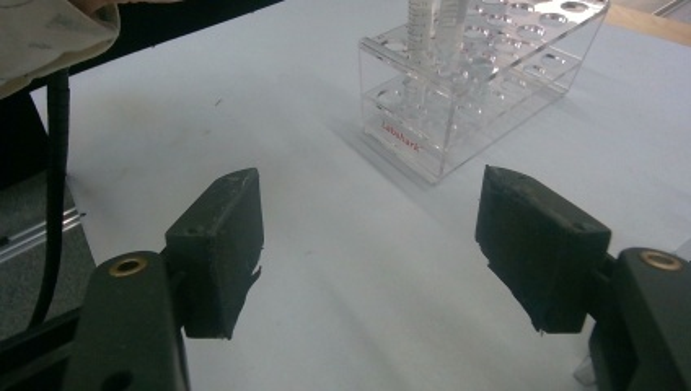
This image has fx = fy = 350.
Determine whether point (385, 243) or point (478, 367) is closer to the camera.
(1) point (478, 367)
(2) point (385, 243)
(1)
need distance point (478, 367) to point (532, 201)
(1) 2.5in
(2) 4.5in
(2)
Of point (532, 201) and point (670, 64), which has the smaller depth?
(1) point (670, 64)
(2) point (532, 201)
(2)
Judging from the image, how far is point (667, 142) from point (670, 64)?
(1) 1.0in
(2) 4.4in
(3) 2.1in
(2)
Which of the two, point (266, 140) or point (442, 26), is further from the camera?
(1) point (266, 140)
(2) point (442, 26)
(1)
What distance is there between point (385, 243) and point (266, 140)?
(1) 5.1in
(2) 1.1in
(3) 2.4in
(1)
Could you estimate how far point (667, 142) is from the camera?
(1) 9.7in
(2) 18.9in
(1)
